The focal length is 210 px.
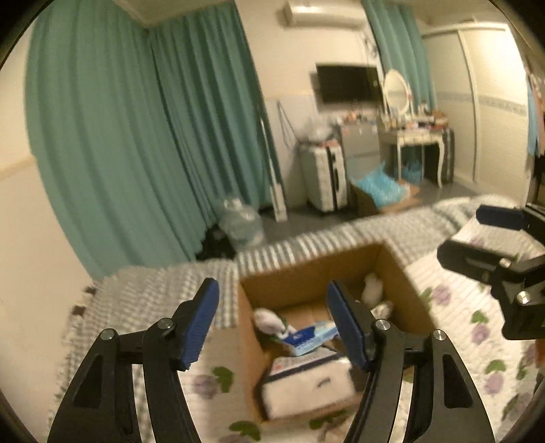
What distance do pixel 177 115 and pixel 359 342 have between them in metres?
2.141

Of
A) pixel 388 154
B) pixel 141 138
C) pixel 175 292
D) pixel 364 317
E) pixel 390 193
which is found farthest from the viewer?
pixel 388 154

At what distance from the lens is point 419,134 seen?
62.01 inches

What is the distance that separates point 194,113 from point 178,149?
0.388m

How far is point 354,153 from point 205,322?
1.878 metres

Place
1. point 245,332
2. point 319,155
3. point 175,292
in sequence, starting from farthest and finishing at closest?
point 319,155 → point 175,292 → point 245,332

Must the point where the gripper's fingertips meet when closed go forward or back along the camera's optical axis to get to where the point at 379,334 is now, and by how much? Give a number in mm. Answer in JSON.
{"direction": "back", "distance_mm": 62}

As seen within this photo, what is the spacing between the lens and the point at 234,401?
22.4 cm

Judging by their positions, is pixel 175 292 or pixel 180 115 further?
pixel 180 115

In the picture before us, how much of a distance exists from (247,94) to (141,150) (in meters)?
1.169

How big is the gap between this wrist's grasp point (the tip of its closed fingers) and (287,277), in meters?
0.156

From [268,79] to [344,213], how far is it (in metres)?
1.471

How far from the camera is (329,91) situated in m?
1.664

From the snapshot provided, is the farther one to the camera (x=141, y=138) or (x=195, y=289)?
(x=141, y=138)

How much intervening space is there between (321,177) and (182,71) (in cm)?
168.6

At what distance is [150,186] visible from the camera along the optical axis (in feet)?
3.882

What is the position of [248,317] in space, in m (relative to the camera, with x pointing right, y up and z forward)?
(-0.028, -0.112, 0.253)

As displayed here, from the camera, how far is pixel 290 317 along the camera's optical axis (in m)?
0.318

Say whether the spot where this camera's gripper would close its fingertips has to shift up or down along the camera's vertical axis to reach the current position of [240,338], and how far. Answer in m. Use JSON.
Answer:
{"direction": "down", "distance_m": 0.079}

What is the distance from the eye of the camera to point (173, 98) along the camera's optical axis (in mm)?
1562

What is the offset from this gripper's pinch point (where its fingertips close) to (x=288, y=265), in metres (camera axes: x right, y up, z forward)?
(0.024, -0.012, 0.141)

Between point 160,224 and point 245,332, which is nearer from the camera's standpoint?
point 245,332

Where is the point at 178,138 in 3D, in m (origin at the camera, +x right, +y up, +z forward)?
(-0.858, 0.856, 1.711)

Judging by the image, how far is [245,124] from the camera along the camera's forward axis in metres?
1.849

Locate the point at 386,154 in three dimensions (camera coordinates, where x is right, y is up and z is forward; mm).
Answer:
(1231, 789, 1885)

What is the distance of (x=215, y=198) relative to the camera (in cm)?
211.3

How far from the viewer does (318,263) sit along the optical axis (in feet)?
0.915
